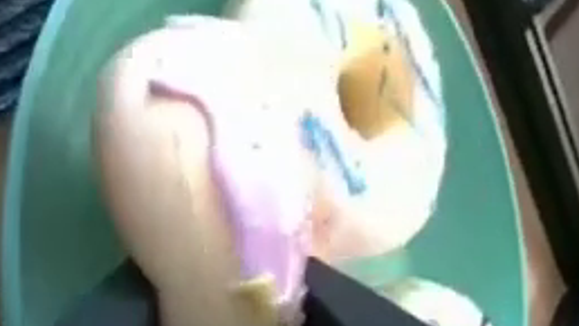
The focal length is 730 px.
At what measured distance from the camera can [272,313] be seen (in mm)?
87

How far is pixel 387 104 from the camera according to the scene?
0.145 metres

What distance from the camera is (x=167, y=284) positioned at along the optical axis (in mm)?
85

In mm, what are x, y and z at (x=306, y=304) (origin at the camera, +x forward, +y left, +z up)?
(93, -2, -18)

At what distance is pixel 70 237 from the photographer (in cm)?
14.1

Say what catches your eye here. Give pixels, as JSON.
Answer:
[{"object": "teal plate", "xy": [50, 138]}, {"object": "white-frosted donut", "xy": [288, 138]}]

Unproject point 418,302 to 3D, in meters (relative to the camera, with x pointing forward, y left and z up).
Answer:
(0.149, -0.024, -0.027)

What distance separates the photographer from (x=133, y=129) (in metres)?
0.088

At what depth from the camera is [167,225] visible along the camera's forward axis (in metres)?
0.085

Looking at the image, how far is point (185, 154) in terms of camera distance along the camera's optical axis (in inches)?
3.42

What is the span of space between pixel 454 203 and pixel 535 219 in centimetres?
12.9

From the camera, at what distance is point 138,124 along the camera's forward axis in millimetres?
88
